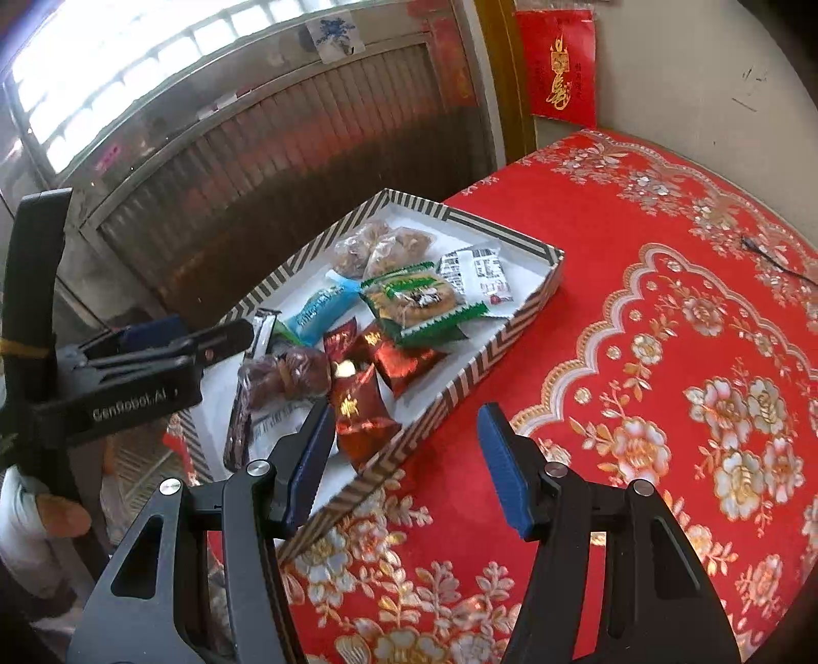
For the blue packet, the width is 3.0 centimeters.
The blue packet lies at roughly 26.7 centimeters from the camera.
